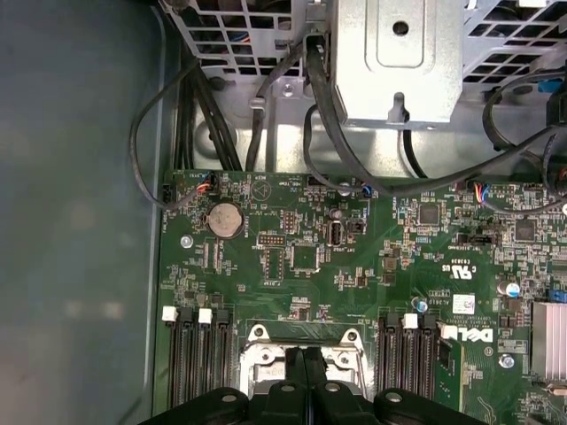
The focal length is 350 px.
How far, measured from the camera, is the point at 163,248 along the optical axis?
214mm

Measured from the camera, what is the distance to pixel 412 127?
0.141 metres

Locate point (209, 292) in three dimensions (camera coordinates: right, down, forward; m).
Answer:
(-0.044, 0.046, 0.213)

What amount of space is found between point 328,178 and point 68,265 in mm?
141

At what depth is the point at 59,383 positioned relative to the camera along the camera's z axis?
12.8cm

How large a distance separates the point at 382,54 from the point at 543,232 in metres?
0.159

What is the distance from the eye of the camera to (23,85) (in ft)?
0.351

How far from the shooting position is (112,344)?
166mm

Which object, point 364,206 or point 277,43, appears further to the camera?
point 364,206

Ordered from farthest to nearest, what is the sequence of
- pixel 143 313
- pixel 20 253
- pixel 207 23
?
1. pixel 143 313
2. pixel 207 23
3. pixel 20 253

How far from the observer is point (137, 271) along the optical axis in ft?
0.625

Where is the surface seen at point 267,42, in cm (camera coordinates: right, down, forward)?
(-0.7, -9.1, 18.3)

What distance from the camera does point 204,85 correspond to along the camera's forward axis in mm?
222

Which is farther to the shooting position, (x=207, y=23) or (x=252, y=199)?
(x=252, y=199)

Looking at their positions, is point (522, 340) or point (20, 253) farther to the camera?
point (522, 340)

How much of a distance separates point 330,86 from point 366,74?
0.015m

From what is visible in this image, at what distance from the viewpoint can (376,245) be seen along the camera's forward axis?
21.2 cm

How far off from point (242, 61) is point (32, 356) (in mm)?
174

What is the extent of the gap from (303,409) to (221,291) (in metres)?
0.127

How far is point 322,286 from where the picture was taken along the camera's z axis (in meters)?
0.211

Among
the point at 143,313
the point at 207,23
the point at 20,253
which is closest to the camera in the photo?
the point at 20,253

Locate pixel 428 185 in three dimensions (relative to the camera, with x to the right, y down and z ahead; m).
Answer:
(0.085, -0.018, 0.204)

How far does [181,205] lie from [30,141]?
107mm
